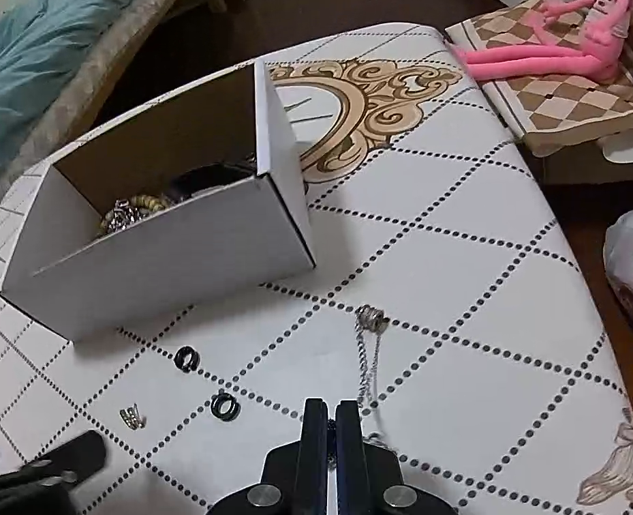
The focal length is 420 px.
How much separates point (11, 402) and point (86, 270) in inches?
6.17

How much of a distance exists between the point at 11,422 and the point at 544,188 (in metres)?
0.89

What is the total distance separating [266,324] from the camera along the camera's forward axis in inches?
8.46

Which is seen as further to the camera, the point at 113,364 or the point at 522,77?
the point at 522,77

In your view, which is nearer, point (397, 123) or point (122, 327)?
point (122, 327)

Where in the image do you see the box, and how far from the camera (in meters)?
(170, 256), 0.203 meters

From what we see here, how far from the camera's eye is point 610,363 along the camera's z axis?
150 millimetres

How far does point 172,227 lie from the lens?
0.19 m

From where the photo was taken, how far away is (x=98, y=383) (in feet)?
0.74

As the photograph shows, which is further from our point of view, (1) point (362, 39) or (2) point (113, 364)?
(1) point (362, 39)

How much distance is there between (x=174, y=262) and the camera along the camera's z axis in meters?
0.21

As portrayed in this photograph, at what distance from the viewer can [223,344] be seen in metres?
0.22

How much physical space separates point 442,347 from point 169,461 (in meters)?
0.14

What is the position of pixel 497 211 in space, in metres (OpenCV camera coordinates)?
(0.097, -0.026, 0.213)

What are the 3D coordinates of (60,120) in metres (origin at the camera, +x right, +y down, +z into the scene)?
(-0.467, -0.264, 0.642)

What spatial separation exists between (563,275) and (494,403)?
7.4cm

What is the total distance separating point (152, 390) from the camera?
8.33 inches

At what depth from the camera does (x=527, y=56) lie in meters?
0.65

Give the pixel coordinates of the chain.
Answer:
(368,360)
